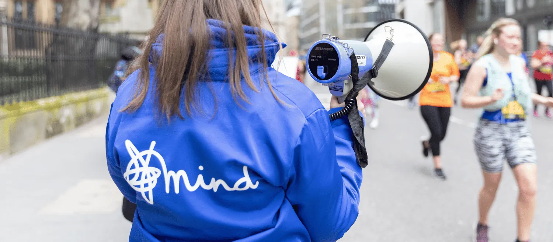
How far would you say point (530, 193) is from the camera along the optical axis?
3553 mm

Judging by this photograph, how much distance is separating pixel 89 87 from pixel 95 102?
1.37ft

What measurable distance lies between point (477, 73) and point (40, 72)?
7.38m

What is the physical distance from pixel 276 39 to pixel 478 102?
112 inches

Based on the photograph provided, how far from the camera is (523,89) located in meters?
3.81

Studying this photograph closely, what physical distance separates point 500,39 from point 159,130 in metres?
3.23

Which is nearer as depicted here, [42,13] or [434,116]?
[434,116]

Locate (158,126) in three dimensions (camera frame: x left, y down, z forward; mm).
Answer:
(296, 14, 1311)

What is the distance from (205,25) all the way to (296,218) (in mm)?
551

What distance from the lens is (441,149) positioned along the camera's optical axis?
810 cm

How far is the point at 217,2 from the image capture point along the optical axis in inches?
51.7

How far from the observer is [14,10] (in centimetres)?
3061

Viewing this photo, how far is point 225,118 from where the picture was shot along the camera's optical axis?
50.6 inches

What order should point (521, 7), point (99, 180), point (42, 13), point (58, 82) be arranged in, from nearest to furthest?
point (99, 180), point (58, 82), point (521, 7), point (42, 13)

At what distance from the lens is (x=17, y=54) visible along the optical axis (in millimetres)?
7871

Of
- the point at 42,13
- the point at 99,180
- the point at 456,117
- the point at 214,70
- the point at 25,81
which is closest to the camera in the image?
the point at 214,70

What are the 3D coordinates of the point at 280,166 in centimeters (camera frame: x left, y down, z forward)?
(-1, 11, 128)

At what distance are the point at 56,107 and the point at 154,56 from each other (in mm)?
8496

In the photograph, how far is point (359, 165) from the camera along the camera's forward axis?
60.7 inches

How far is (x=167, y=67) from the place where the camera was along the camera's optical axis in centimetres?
129

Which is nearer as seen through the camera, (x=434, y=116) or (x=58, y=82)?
(x=434, y=116)

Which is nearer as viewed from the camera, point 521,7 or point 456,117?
point 456,117

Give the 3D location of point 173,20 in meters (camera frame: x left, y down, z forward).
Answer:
(0.26, -0.25, 1.31)
